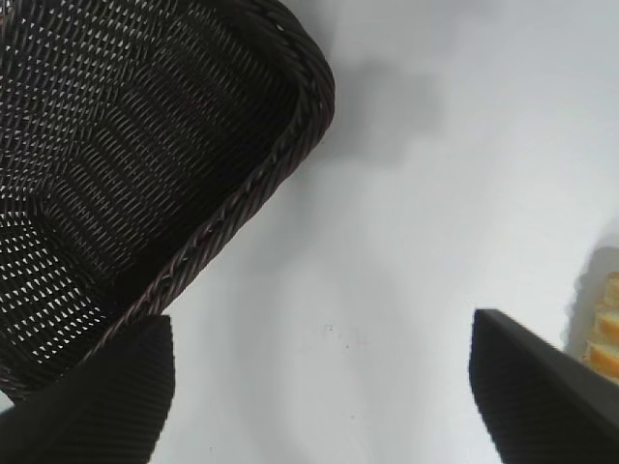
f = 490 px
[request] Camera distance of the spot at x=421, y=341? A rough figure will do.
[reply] That's 304 millimetres.
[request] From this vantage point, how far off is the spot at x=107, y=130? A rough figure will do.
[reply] Approximately 363 millimetres.
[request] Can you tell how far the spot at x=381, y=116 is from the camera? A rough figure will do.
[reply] 307 millimetres, roughly.
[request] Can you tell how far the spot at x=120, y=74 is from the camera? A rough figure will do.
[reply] Approximately 347 millimetres.
